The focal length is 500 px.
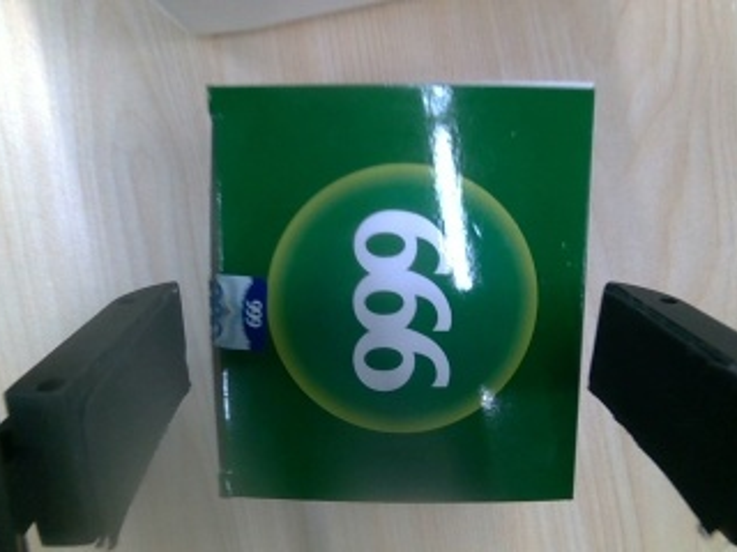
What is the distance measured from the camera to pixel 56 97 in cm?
16.8

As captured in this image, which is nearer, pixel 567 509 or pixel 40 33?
pixel 40 33

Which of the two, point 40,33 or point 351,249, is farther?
point 40,33

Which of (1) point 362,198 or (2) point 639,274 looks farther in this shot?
(2) point 639,274

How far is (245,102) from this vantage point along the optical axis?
94 mm

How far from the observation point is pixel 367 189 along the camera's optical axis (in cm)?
9.6

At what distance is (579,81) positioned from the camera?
16.9cm

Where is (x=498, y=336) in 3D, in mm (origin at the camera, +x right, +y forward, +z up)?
(26, 100, -12)

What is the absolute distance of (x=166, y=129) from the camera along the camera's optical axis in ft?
0.56

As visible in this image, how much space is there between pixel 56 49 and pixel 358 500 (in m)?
0.17

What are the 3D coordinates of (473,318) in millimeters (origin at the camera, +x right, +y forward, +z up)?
(20, 100, -8)

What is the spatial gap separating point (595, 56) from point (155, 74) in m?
0.15

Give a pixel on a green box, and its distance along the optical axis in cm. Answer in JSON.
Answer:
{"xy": [399, 286], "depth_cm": 9.9}

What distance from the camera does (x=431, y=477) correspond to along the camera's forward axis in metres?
0.10

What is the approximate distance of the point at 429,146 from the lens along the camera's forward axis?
96mm

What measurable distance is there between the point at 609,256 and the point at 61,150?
0.636ft

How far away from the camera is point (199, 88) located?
0.550 feet

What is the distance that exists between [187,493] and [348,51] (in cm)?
17.0
